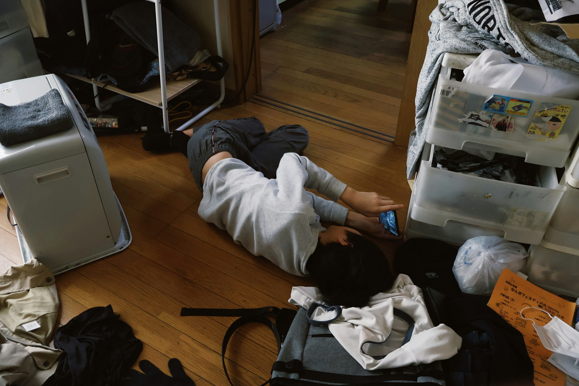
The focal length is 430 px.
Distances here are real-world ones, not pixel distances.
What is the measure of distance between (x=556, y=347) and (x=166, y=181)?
4.55ft

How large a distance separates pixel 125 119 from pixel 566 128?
1.69 m

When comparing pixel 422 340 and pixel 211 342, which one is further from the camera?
pixel 211 342

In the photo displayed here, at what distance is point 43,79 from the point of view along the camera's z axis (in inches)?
54.7

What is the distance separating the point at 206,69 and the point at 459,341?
154 cm

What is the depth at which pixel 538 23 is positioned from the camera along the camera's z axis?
1042 millimetres

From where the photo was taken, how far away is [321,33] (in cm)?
293

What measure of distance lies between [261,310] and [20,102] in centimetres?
94

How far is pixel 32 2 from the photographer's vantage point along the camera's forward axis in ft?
5.51

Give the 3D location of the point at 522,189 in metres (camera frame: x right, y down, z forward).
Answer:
(0.61, -0.01, 1.13)

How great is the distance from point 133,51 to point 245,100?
586 mm

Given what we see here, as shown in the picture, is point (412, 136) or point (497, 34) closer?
point (497, 34)

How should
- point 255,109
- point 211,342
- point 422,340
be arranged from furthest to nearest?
point 255,109 > point 211,342 > point 422,340

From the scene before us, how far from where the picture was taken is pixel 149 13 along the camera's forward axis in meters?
1.80

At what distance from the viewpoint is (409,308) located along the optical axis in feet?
3.75

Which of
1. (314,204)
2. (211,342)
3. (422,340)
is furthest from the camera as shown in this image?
(314,204)

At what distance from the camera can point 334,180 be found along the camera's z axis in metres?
1.50

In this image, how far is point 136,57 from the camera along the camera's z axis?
184 cm

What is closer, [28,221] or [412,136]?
[28,221]

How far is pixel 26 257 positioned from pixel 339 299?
3.25ft

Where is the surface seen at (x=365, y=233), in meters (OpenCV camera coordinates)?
(0.26, 0.14, 1.50)

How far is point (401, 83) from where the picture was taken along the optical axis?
2395mm

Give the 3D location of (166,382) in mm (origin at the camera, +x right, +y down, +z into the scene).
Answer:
(-315, 483, 1100)
